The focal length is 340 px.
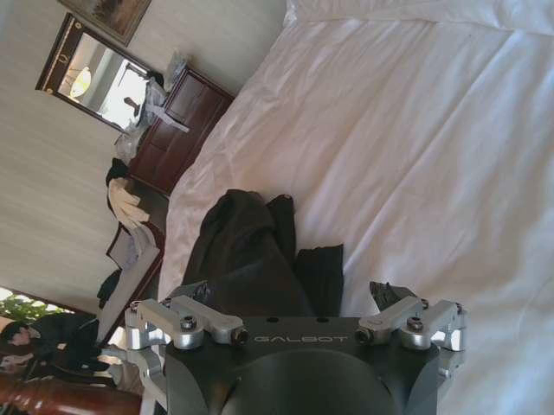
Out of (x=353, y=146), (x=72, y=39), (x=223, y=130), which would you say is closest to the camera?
(x=353, y=146)

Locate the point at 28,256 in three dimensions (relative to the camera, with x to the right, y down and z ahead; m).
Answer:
(-2.829, 0.545, 3.896)

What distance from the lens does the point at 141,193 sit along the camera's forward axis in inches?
130.14

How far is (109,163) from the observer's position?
3.621m

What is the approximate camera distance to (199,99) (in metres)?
3.057

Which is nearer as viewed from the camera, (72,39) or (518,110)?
(518,110)

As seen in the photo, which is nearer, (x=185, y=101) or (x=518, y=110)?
(x=518, y=110)

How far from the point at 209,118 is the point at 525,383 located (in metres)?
3.160

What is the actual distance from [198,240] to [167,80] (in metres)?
2.714

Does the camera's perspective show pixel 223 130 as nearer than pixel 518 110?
No

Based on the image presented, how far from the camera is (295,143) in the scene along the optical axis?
77.0cm

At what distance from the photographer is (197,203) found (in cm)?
130.2

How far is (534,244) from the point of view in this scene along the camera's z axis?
0.276 metres

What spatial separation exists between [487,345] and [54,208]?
4305 millimetres

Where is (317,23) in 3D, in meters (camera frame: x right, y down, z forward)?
(0.147, -0.615, 1.112)

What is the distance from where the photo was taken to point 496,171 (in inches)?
13.13

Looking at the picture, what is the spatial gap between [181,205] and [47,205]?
2957 millimetres

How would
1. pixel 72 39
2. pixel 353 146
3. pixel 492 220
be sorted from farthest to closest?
pixel 72 39 > pixel 353 146 > pixel 492 220

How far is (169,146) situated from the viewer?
10.444 ft

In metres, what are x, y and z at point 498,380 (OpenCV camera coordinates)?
(0.172, 0.131, 0.256)

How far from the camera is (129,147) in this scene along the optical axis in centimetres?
316.5

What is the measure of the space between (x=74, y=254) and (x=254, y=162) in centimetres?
387.1

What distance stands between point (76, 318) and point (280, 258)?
392.3 centimetres
